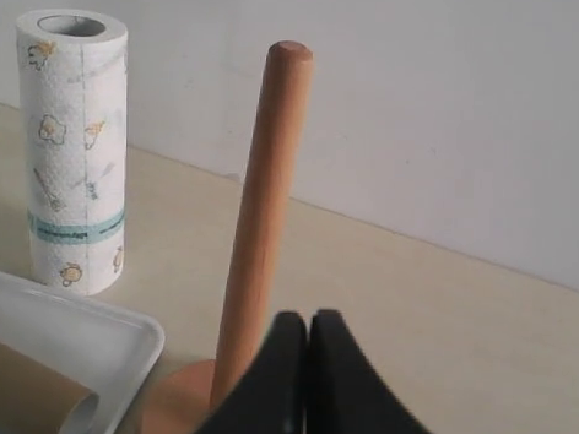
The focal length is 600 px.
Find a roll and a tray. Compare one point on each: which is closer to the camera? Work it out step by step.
Roll: at (72, 52), depth ~ 45.2 cm
Tray: at (104, 346), depth ~ 52.1 cm
Depths: 45.2 < 52.1
Closer: roll
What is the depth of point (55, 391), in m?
0.42
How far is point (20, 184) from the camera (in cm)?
70.2
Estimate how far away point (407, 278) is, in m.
0.68
